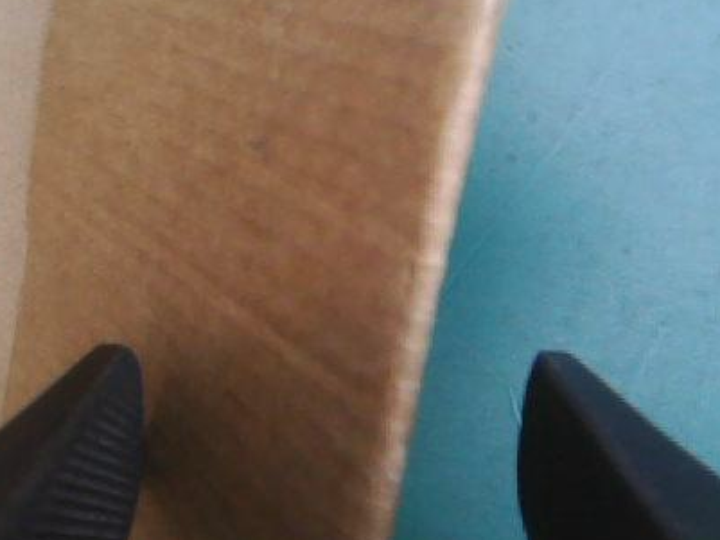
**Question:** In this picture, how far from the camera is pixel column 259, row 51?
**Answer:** About 108 mm

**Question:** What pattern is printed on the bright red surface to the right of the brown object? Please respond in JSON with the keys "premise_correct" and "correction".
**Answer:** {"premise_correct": false, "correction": "The surface to the right of the brown object is blue, not bright red, and it has no printed pattern."}

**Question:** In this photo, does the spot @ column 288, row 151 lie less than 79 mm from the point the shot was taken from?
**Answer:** No

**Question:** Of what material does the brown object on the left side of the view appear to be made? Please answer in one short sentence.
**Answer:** It appears to be made of cardboard.

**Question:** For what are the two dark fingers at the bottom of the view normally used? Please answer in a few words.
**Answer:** Gripping and holding objects.

